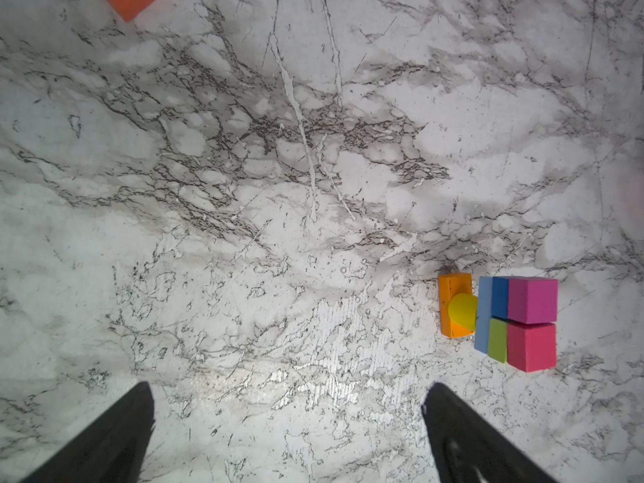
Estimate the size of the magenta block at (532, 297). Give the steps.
True size ≈ 3.2 cm
Edges: (532, 277), (532, 323)
Size in pixels = 323 - 277 = 46 px
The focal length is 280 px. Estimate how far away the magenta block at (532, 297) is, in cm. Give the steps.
Distance from the camera = focal length · true size / size in pixels = 280 · 3.2 / 46 = 19.5 cm
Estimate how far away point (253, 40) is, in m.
0.242
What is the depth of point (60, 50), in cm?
21.0
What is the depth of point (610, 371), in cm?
35.3
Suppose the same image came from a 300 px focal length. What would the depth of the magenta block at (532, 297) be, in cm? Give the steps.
Distance from the camera = focal length · true size / size in pixels = 300 · 3.2 / 46 = 20.9 cm
